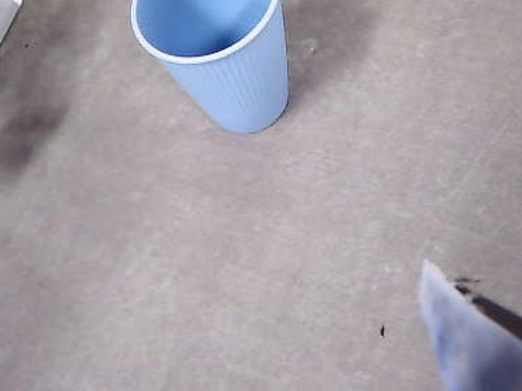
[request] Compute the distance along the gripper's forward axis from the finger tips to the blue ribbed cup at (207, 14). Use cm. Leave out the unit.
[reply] 26.9
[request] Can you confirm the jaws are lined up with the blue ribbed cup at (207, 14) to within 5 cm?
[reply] Yep
